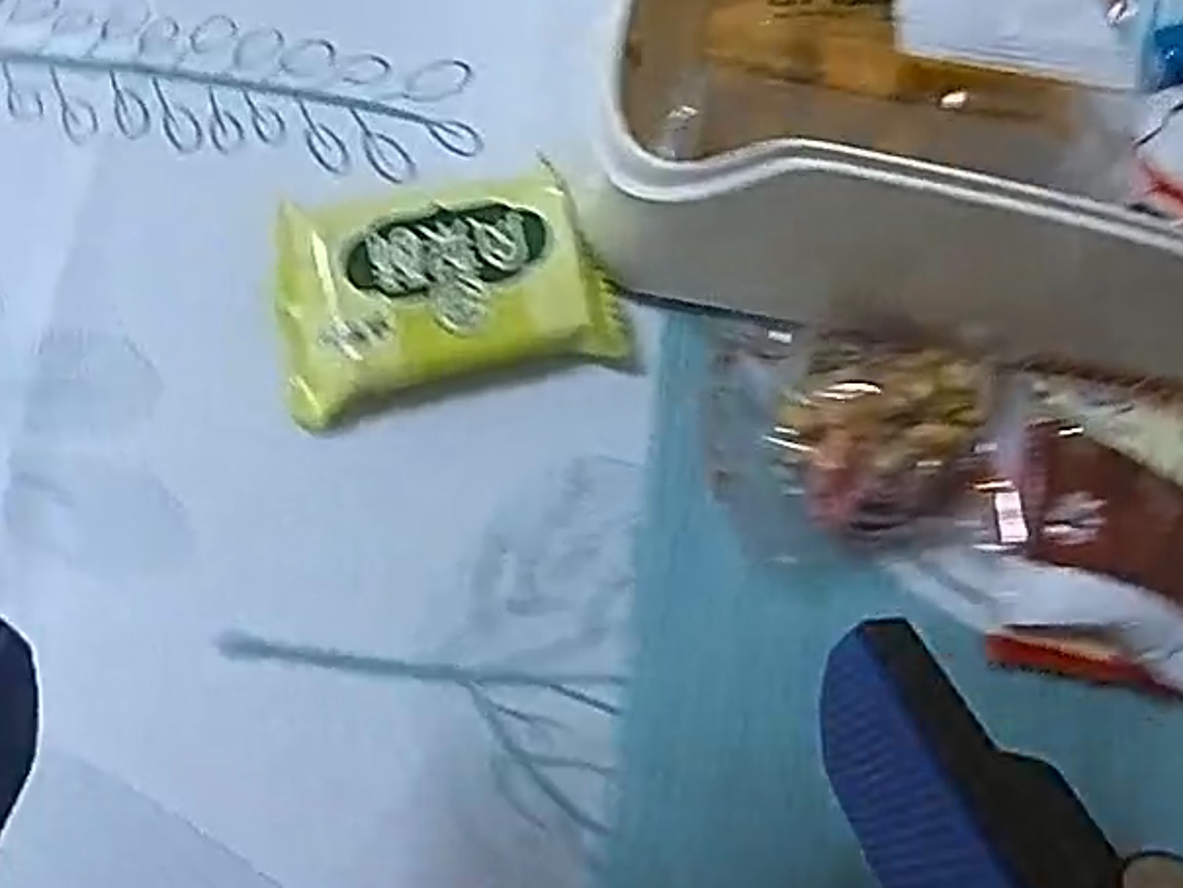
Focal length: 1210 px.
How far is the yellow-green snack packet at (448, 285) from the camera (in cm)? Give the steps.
Actual size ~ 6.8 cm
Edge pixels: (281, 322), (586, 255)
Size in the image = sqrt((586 - 281)**2 + (322 - 255)**2) = 312 px
Distance from the camera = focal length * actual size / size in the image = 1210 * 6.8 / 312 = 26.4 cm
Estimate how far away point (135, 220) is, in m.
0.27
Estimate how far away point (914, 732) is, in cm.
9.3
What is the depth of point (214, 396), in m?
0.26
